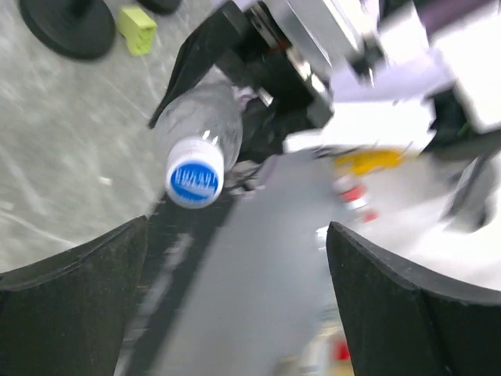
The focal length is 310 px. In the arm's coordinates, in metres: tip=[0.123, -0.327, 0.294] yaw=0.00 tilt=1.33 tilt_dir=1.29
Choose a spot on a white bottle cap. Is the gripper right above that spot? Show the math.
White bottle cap: pixel (196, 160)
Spot straight below the gripper: (51, 260)
Error right in the image ≈ -0.019 m (as if seen from straight overhead; perspective puts the point's pixel right of the landing spot)
Error up in the image ≈ 0.031 m
Image right, in the arm's axes = (cos(yaw), sin(yaw)) = (cos(0.00), sin(0.00)) = (1.000, 0.000)
Image up, in the arm's axes = (-sin(yaw), cos(yaw)) = (0.000, 1.000)
Move = error right * image right + error up * image up = -0.019 * (1.000, 0.000) + 0.031 * (0.000, 1.000) = (-0.019, 0.031) m
Target = tip + move = (0.123, -0.327) + (-0.019, 0.031) = (0.104, -0.296) m
Distance to move = sqrt((-0.019)^2 + 0.031^2) = 0.036 m
Lined up (within 0.02 m)? 0.036 >= 0.02, so no
